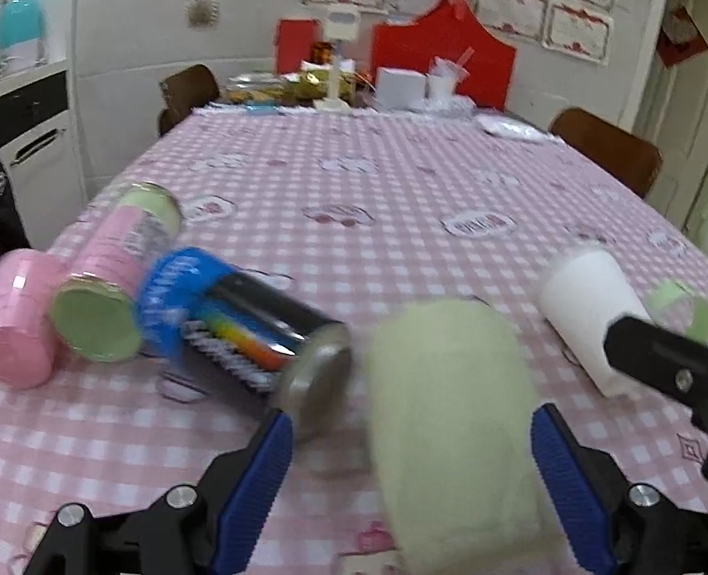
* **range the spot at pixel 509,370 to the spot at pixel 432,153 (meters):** 0.536
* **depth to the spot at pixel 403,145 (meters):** 0.641
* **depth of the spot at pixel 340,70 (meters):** 0.785
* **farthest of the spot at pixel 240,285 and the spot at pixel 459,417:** spot at pixel 240,285
